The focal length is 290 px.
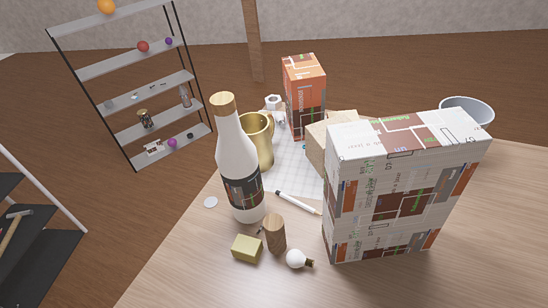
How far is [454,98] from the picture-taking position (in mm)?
530

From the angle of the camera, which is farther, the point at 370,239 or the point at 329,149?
the point at 370,239

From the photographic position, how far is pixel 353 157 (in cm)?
27.6

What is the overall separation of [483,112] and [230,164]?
45.3 centimetres

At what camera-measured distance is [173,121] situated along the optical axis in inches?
76.41

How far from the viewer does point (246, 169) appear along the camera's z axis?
1.320ft

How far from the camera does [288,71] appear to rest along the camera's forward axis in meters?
0.545

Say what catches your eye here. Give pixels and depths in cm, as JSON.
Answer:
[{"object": "bulb", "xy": [280, 120], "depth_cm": 65.6}, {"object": "cylinder", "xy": [275, 233], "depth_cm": 40.2}, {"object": "coin", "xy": [210, 202], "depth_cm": 52.7}, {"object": "pencil", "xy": [297, 203], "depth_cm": 50.1}]

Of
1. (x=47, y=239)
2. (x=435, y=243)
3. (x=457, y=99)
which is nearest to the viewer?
(x=435, y=243)

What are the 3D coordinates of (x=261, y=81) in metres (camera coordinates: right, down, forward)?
(-0.115, -0.663, 2.651)

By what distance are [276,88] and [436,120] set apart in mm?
2330

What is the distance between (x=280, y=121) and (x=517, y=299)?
48.5 centimetres

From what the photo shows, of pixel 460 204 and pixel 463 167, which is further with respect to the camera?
pixel 460 204

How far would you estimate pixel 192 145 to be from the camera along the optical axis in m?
2.106

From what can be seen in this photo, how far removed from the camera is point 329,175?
337mm

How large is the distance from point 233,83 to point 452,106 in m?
2.338

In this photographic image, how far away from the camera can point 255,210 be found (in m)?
0.471

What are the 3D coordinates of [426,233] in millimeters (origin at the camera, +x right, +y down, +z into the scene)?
(207, 108, 394)
